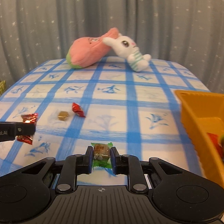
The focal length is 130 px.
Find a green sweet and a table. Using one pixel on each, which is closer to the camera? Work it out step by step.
Green sweet: at (101, 151), depth ≈ 13.0 cm
Table: at (136, 106), depth ≈ 30.6 cm
Comparison: 13.0 < 30.6
Answer: green sweet
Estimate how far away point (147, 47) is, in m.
0.60
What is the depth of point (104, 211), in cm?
4.2
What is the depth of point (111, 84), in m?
0.39
